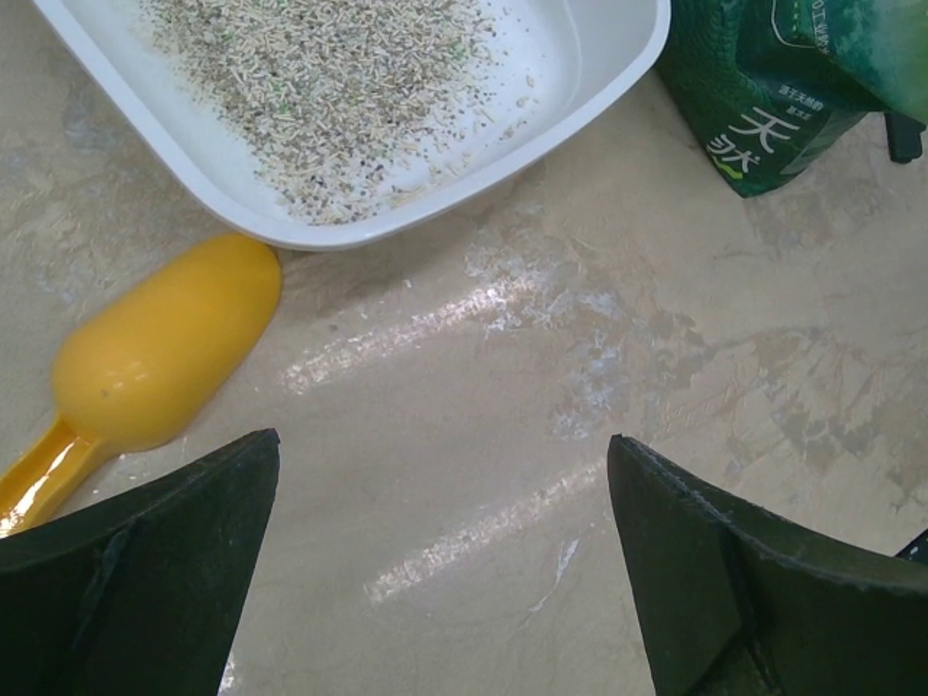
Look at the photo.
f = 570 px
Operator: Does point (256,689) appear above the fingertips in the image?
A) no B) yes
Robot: A)
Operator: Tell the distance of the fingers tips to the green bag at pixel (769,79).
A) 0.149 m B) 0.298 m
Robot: B)
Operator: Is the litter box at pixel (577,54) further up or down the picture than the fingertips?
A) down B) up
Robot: B)
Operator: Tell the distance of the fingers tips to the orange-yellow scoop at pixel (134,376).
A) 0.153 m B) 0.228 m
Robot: A)
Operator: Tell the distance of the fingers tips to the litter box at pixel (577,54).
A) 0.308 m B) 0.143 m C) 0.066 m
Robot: A)
